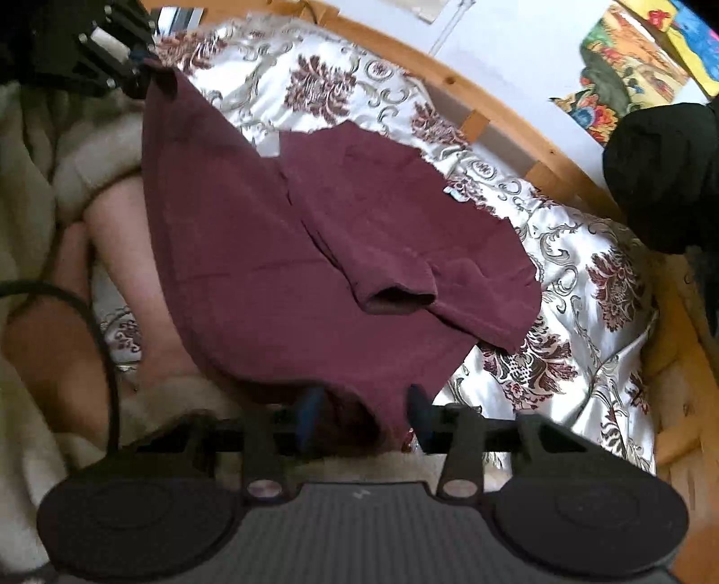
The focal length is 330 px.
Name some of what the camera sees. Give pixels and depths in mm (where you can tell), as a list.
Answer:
- shiny floral bedspread (561, 279): 476 mm
- black garment (660, 175)
- maroon shirt (279, 252)
- cream fleece blanket (27, 148)

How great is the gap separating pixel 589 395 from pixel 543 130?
2.125 feet

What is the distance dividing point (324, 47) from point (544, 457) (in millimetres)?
763

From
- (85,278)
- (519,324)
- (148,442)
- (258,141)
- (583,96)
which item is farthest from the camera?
(583,96)

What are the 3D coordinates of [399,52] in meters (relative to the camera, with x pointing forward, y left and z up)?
(0.627, -0.090, 0.629)

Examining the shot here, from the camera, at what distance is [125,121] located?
0.18 metres

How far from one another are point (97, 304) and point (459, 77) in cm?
80.0

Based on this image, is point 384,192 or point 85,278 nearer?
point 85,278

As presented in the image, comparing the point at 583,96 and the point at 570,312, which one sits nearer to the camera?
the point at 570,312

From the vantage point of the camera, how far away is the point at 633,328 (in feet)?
1.51

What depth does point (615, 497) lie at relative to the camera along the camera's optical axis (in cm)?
4.2

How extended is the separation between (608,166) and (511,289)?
0.31 metres

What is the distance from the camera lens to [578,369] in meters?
0.35

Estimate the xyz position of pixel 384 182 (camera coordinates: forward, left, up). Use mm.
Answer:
(484, -34, 199)

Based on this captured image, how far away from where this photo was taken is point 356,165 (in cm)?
47.8

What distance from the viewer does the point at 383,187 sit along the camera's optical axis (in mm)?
477

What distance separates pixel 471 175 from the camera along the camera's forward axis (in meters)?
0.60

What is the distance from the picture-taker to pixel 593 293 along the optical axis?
471 mm
